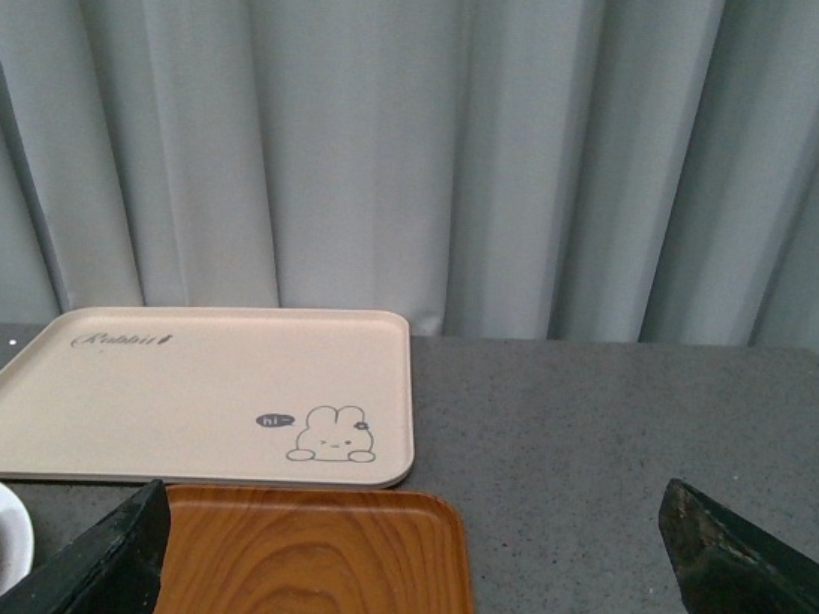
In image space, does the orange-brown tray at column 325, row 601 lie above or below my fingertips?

below

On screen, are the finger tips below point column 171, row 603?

no

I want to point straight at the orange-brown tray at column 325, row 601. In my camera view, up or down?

down

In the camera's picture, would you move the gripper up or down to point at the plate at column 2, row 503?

down

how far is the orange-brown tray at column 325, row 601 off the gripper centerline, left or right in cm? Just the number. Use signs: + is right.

-2.5

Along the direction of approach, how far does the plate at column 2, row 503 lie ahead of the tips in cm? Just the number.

20.8

